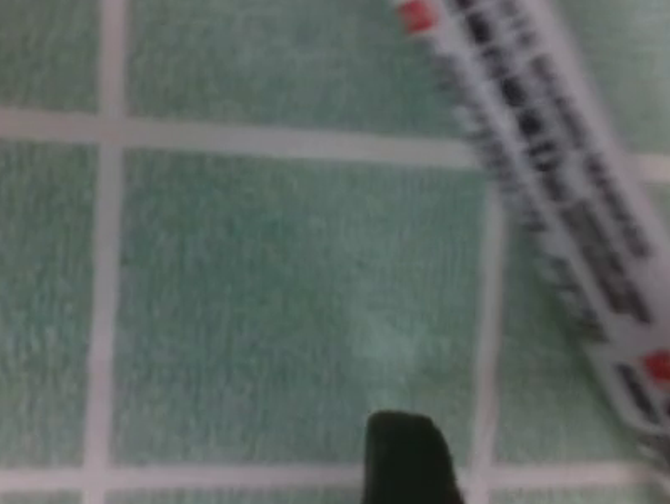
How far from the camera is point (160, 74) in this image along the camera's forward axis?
0.364 ft

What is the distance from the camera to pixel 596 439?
0.137m

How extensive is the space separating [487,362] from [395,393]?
0.013 meters

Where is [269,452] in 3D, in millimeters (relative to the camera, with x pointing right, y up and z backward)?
(-8, -24, -121)

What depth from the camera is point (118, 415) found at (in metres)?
0.114

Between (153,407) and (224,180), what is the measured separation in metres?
0.027

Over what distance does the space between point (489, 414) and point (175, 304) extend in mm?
43

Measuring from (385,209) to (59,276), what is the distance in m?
0.039

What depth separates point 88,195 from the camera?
0.110 metres

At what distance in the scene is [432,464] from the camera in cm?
10.2

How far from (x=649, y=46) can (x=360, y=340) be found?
0.051 metres

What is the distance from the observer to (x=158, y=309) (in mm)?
114

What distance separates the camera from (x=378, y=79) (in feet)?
0.393

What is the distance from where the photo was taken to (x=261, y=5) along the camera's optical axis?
114 millimetres

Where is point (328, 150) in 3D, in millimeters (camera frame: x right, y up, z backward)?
(-1, 12, -119)

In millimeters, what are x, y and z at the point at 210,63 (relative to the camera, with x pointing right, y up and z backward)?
(-14, 21, -113)

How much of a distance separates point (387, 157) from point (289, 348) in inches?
1.00

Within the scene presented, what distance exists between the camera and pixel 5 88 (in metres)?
0.105
